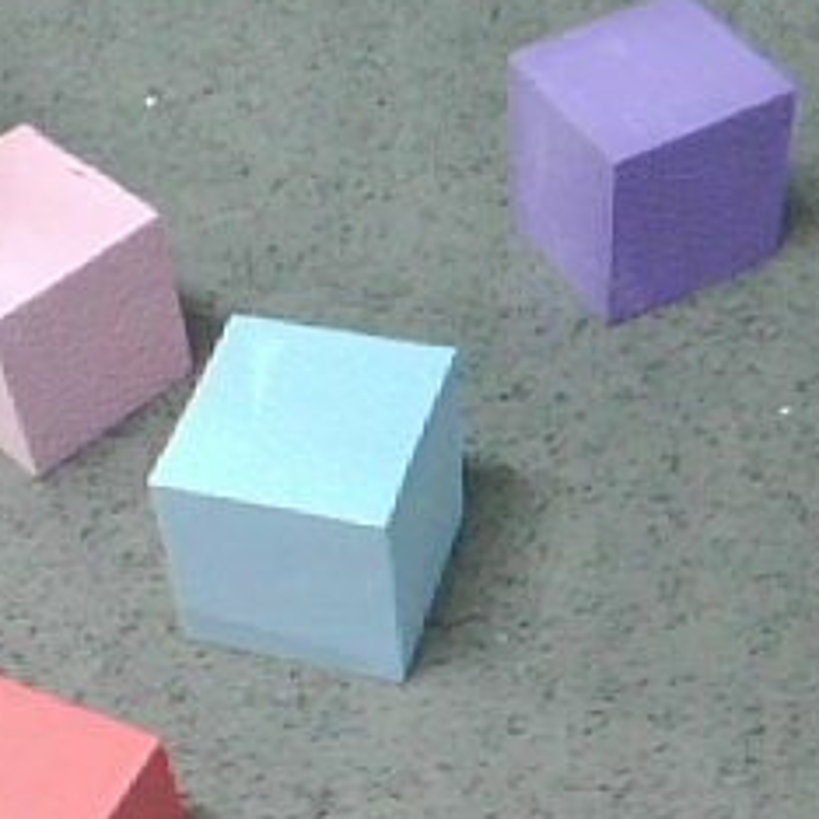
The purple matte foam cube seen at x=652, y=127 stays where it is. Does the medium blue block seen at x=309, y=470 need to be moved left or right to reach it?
right
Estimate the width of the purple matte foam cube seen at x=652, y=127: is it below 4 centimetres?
No.
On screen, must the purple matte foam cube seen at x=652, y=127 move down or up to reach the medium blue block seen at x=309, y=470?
down
